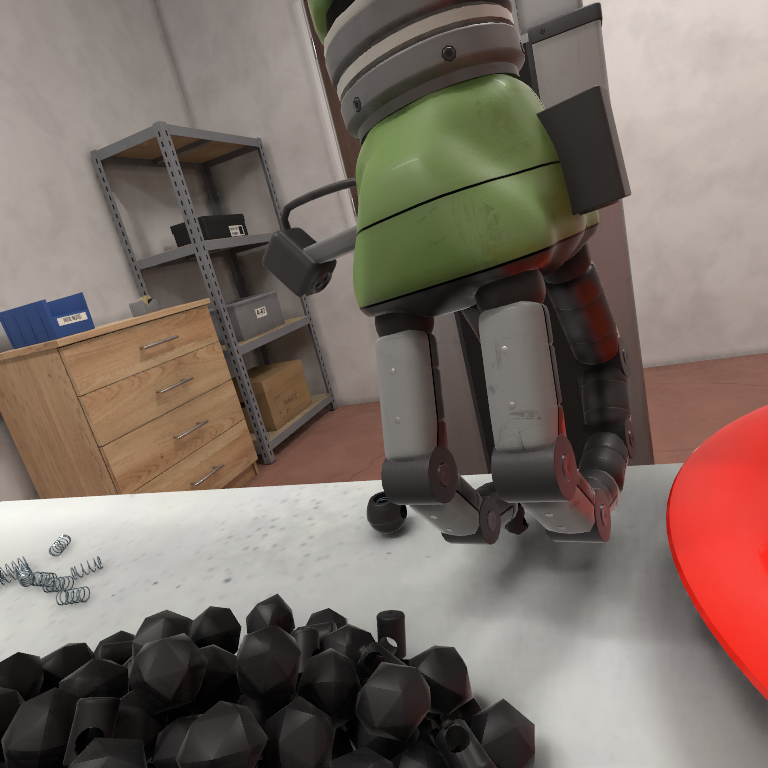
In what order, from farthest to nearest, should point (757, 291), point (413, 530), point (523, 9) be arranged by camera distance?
point (757, 291)
point (523, 9)
point (413, 530)

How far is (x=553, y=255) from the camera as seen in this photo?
0.494ft

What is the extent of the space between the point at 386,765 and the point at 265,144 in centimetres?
299.5

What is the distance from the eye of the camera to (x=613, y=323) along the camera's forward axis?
202mm

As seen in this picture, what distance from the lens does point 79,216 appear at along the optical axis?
213.4 cm

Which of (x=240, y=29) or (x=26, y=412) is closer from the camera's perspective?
(x=26, y=412)

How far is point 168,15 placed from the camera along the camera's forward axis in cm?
267.4

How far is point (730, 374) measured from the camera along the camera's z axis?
211.2 centimetres

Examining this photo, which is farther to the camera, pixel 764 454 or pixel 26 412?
pixel 26 412

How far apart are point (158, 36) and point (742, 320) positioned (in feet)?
10.263

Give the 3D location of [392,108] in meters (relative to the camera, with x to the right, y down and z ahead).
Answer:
(0.002, -0.080, 0.151)

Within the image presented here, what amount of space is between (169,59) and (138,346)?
72.66 inches

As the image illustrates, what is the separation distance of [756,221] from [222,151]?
2478 mm

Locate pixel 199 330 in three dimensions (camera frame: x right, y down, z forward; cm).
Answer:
(-74.0, -21.4, 208.5)

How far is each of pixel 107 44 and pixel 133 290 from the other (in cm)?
113.9

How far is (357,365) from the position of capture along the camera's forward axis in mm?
2955

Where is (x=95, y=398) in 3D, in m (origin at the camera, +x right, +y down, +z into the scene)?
(-0.905, 0.045, 1.631)

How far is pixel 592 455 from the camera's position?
7.48 inches

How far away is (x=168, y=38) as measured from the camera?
2.714m

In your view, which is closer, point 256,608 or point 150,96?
point 256,608

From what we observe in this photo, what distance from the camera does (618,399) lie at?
20.3cm

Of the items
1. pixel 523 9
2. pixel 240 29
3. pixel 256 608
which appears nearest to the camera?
pixel 256 608

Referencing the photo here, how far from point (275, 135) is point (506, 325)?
2.904 meters
